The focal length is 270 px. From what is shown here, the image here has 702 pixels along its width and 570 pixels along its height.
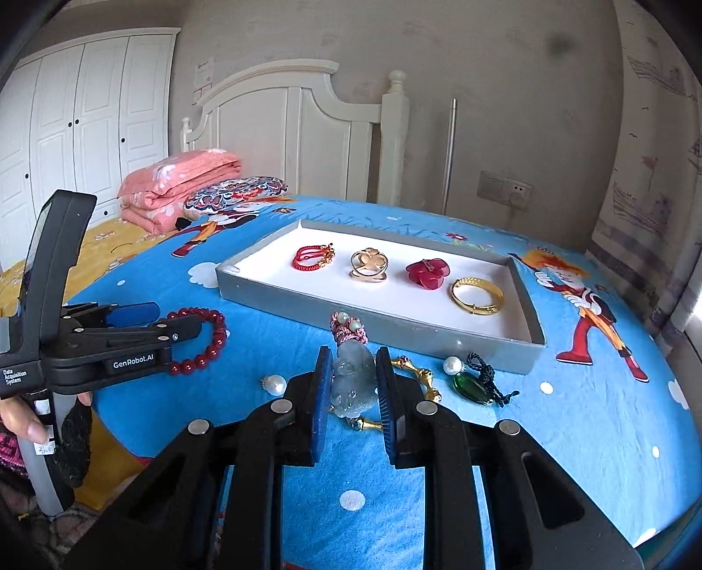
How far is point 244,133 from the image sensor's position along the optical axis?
108.8 cm

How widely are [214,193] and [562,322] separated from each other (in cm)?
91.3

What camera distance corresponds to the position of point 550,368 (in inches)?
7.12

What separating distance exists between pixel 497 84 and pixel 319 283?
0.839 metres

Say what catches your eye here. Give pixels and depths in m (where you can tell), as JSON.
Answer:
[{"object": "pale jade pendant", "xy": [351, 382], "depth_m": 0.109}, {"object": "grey tray", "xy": [382, 320], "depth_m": 0.192}, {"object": "gold ring", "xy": [367, 265]}, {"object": "gold bangle", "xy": [477, 296]}, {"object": "red cord bracelet", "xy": [312, 257]}, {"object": "dark cord", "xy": [491, 378]}]

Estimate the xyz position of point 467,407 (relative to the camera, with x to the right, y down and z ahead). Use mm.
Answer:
(76, 78, 157)

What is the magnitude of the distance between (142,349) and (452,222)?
0.530 m

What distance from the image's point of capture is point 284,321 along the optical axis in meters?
0.226

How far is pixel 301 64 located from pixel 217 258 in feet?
3.071

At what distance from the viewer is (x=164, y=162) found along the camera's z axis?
3.065ft

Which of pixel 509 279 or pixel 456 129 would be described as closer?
pixel 509 279

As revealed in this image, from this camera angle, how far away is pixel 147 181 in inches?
33.90

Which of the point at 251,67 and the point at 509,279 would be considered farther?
the point at 251,67

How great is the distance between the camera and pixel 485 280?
28.1cm

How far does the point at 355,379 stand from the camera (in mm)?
108

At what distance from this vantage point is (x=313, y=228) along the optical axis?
0.367 m

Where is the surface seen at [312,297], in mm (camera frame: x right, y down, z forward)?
(-31, 6, 204)

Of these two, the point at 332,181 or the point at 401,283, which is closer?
the point at 401,283
